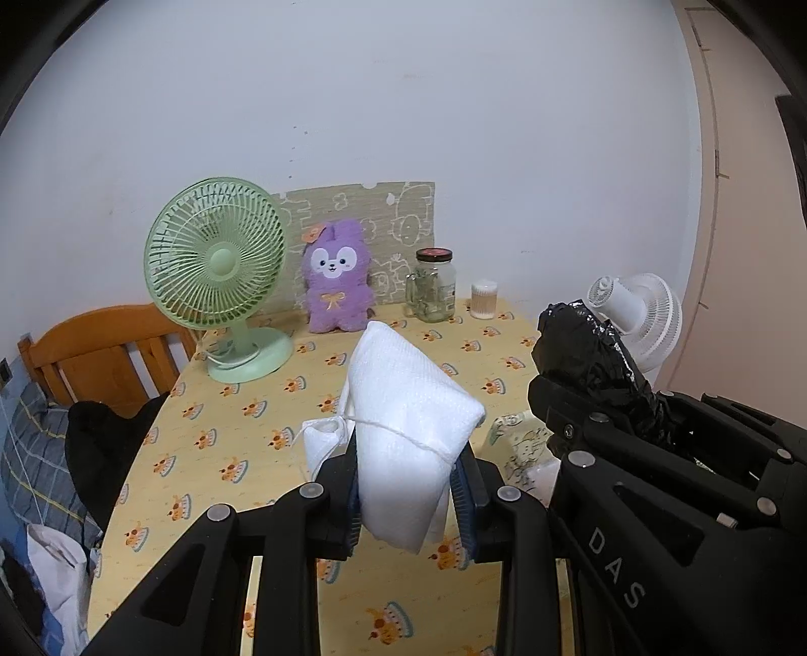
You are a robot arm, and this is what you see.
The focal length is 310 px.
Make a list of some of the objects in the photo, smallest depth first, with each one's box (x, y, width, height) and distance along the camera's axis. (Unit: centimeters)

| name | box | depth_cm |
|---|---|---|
| black plastic bag | [532, 300, 141, 150] | 10.5 |
| green desk fan | [144, 178, 149, 206] | 32.7 |
| purple plush toy | [302, 220, 72, 113] | 56.4 |
| glass jar | [406, 248, 50, 75] | 60.1 |
| white fan | [585, 274, 97, 99] | 63.2 |
| cotton swab container | [470, 280, 28, 39] | 63.6 |

